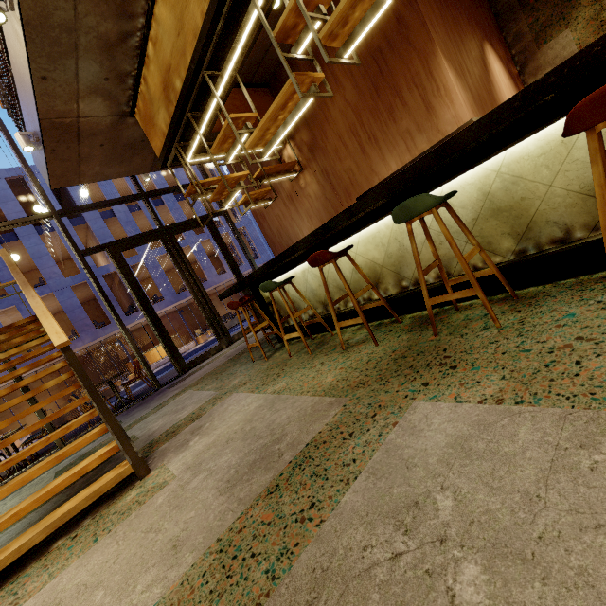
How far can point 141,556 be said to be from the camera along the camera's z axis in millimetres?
1563

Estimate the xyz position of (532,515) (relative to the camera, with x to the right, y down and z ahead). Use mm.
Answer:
(647, 599, 854)

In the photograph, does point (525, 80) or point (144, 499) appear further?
point (525, 80)

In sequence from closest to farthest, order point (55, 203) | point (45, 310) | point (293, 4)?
point (293, 4)
point (45, 310)
point (55, 203)

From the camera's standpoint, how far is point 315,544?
43.8 inches

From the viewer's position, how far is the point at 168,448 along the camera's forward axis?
2.93 metres

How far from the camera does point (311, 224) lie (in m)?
7.09

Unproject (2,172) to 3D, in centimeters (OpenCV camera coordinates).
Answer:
(-1966, -851, 1981)

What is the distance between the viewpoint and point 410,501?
1088 millimetres

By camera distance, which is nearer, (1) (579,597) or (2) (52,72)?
(1) (579,597)

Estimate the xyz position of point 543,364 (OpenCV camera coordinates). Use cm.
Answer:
(112, 29, 142)

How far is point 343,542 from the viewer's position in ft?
3.51

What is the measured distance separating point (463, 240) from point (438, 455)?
193cm

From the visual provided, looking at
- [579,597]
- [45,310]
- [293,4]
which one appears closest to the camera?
[579,597]

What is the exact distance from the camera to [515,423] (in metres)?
1.18

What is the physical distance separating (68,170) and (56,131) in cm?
115

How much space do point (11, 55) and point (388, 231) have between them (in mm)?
5319

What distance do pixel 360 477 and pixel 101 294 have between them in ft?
24.5

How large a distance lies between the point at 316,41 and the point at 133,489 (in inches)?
158

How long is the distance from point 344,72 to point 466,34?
6.80 ft

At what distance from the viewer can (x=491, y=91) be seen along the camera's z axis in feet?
16.8

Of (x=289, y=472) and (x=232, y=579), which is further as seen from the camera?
(x=289, y=472)

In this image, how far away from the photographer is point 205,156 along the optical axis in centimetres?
539
